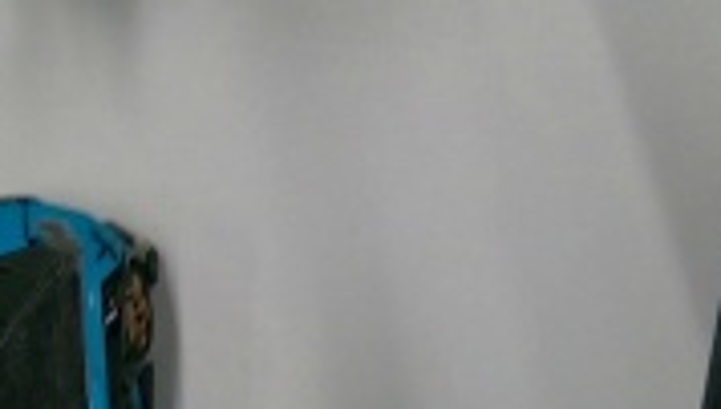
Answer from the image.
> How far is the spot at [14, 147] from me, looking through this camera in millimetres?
234
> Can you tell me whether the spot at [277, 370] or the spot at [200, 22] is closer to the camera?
spot at [277, 370]
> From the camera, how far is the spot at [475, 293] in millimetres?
208
